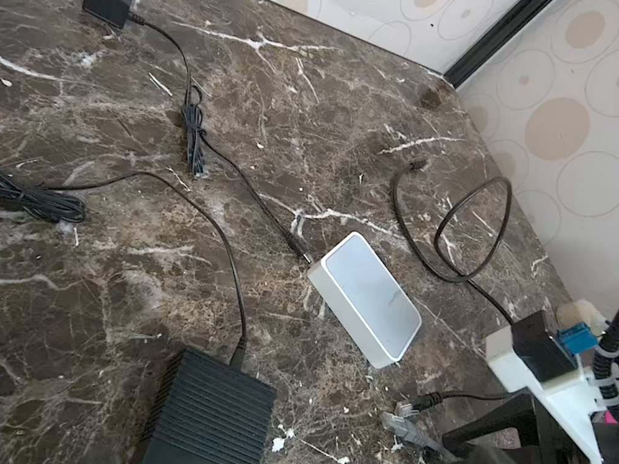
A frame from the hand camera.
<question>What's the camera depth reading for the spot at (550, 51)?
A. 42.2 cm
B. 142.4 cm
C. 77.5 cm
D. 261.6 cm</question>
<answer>C.</answer>
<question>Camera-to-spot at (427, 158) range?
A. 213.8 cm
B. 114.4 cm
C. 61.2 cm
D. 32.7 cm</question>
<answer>C.</answer>
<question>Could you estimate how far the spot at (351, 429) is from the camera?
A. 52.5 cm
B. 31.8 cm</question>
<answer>B.</answer>
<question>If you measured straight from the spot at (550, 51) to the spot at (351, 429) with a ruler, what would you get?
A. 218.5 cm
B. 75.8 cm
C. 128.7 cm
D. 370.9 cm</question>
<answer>B.</answer>
